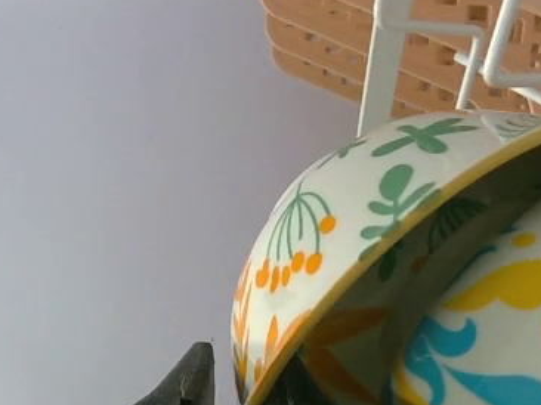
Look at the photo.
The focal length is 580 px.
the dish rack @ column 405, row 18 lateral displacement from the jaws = Right by 53 millimeters.
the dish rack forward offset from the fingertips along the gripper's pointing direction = 102 millimeters.
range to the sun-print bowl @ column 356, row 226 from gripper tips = 55 millimeters.
